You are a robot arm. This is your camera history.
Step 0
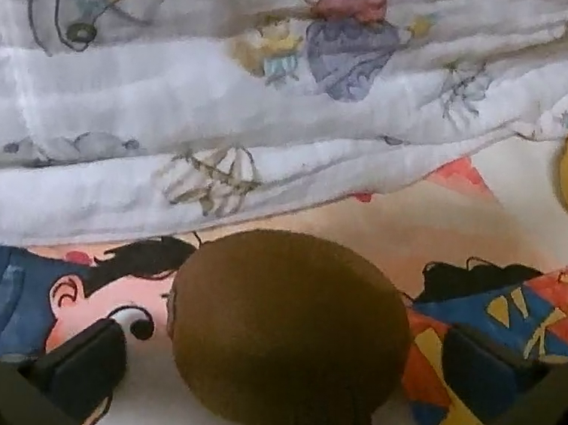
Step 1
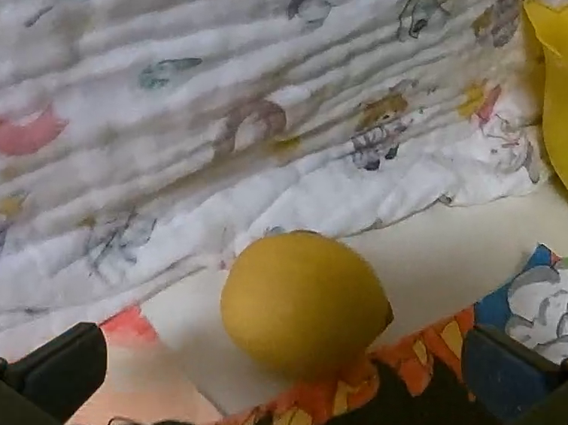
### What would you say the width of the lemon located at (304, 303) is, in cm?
6.0 centimeters

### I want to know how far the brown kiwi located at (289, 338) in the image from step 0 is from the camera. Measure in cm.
12.5 centimeters

